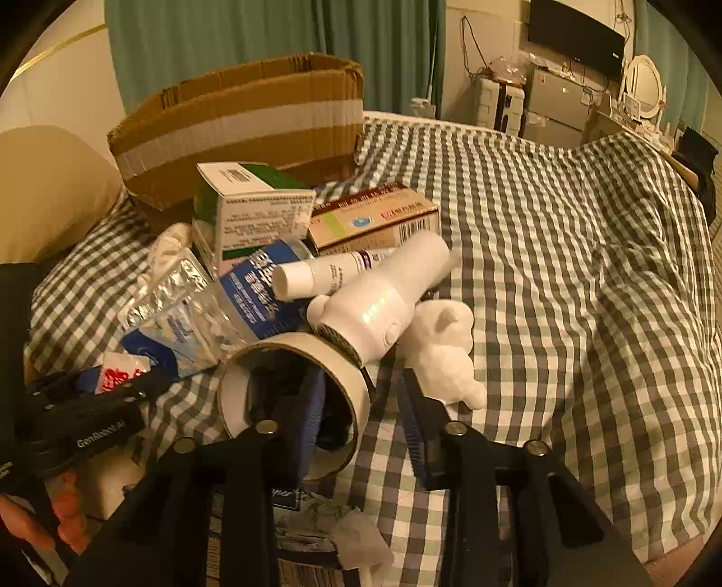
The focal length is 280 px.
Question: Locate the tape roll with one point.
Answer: <349, 382>

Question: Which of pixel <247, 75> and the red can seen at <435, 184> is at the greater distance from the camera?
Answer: Not in view

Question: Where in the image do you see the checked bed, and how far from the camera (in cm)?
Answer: <564, 235>, 25 cm

